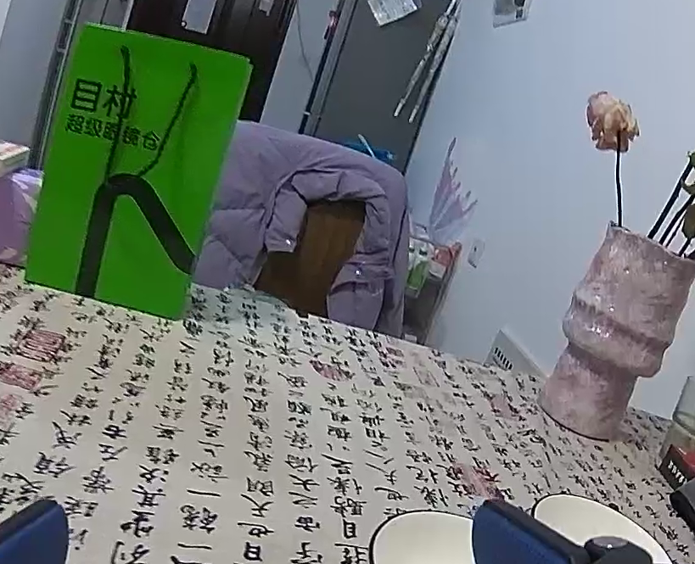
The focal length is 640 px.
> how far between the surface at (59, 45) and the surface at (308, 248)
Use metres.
2.96 meters.
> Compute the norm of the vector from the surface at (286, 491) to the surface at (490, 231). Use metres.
1.80 meters.
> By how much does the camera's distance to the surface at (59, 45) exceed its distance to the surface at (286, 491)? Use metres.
2.97 meters.
